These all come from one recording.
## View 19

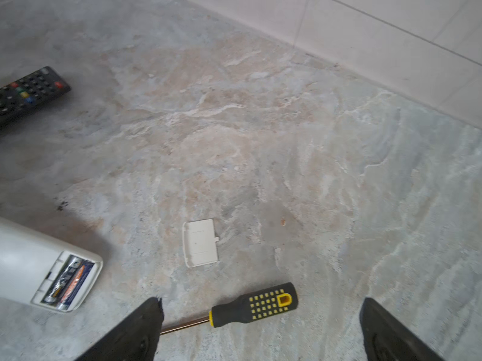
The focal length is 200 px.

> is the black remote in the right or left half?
Left.
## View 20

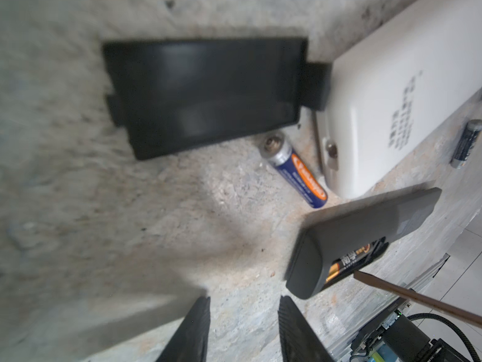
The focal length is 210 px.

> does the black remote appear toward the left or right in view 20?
Right.
